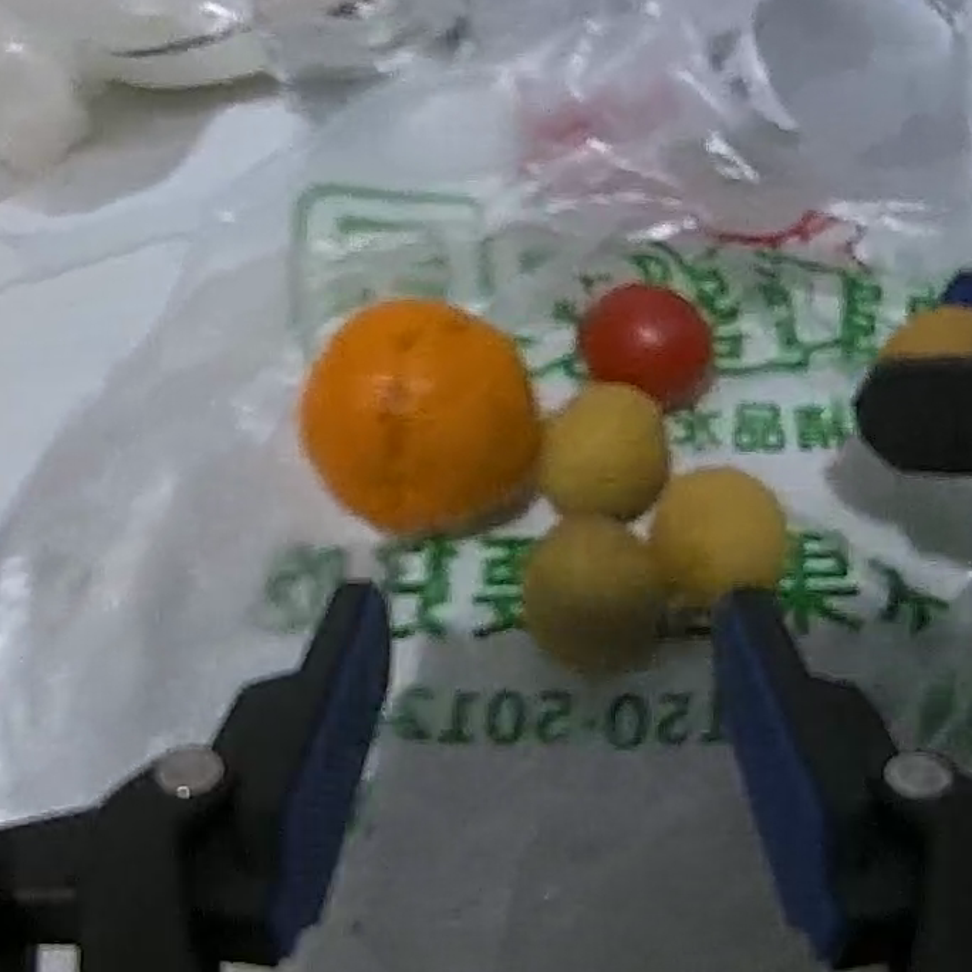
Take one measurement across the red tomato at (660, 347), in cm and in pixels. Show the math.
Real size ≈ 2.8 cm
Edges: (587, 313), (710, 370)
Apparent size = sqrt((710 - 587)^2 + (370 - 313)^2) = 136 px
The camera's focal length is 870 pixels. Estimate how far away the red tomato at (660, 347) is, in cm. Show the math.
Depth = focal length * real size / apparent size = 870 * 2.8 / 136 = 17.9 cm
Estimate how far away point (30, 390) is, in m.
0.222
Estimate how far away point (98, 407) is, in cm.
14.7
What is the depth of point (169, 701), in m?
0.133
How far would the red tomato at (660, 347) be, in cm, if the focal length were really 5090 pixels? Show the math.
Depth = focal length * real size / apparent size = 5090 * 2.8 / 136 = 104.8 cm
